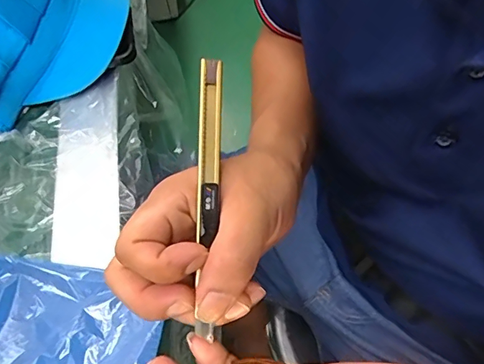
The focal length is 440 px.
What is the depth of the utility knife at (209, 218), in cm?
22.3
